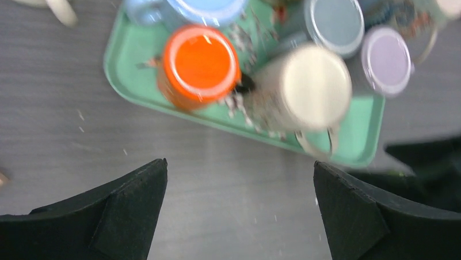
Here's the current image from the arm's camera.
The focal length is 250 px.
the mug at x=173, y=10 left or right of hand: left
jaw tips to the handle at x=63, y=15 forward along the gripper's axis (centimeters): 18.7
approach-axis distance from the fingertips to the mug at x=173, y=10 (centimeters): 18.8
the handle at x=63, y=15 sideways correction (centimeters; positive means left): 19.2
